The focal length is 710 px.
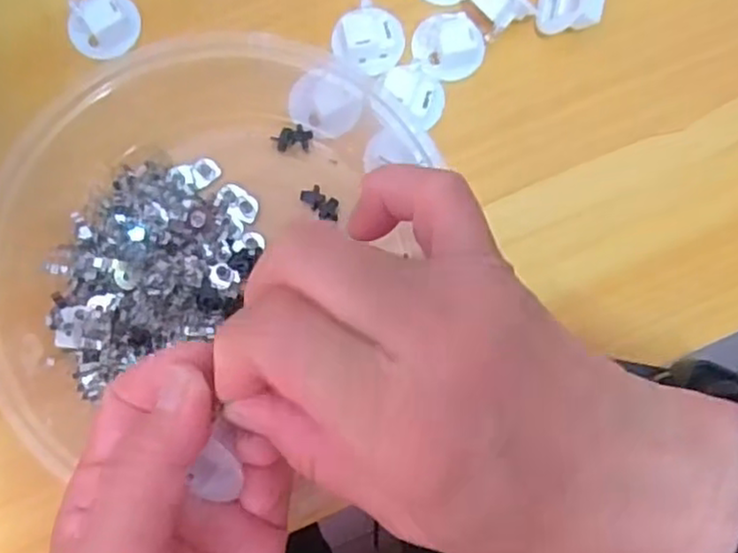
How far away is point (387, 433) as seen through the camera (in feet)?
0.51

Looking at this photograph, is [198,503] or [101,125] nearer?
[198,503]

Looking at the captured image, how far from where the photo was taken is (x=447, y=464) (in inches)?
6.20

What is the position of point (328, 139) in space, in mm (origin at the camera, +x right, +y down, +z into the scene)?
(-18, -61, 319)

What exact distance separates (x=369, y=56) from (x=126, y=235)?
135 mm

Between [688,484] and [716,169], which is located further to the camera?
[716,169]

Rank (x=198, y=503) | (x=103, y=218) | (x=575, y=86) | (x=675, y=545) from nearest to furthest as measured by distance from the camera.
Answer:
1. (x=675, y=545)
2. (x=198, y=503)
3. (x=103, y=218)
4. (x=575, y=86)

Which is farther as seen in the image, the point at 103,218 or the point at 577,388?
the point at 103,218

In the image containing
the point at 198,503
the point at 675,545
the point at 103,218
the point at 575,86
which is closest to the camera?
the point at 675,545

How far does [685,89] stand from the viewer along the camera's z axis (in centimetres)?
33.3

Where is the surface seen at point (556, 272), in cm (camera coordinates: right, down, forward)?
(8.2, -0.1, 31.0)

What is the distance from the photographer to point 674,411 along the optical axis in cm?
18.6

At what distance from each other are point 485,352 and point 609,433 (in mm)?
42

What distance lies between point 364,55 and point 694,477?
0.759ft

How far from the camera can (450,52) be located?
0.32 m

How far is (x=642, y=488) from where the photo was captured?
17.4cm

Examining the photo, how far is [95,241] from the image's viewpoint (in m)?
0.30

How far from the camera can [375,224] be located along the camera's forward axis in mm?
203

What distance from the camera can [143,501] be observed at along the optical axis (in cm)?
18.0

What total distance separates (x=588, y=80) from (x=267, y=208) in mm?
160

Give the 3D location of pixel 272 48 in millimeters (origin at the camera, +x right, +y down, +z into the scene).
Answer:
(-39, -91, 289)

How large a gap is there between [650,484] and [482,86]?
0.22 meters

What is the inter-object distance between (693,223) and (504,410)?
0.21 metres
